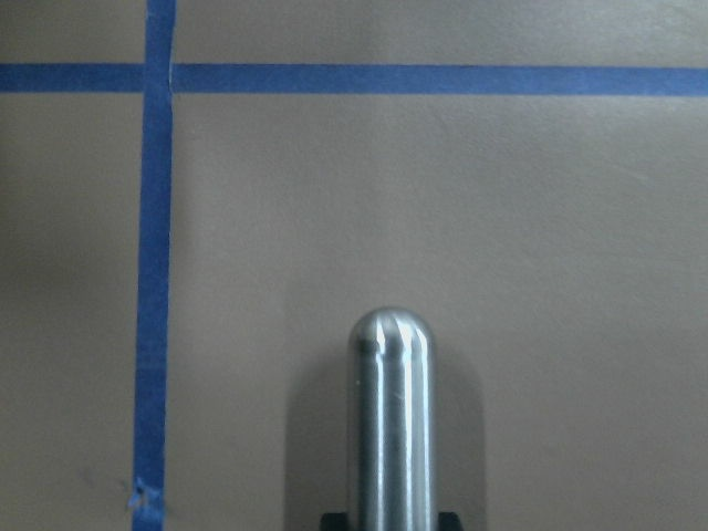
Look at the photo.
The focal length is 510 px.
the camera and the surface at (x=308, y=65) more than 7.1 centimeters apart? yes
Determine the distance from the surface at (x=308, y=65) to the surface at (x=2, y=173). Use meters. approx 0.104 meters
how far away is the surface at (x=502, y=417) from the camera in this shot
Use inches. Maybe 6.4 inches.
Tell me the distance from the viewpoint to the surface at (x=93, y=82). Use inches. Approximately 6.6 inches.
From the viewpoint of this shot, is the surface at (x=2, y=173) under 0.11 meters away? no
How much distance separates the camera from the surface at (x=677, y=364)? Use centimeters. 16.4 centimeters.
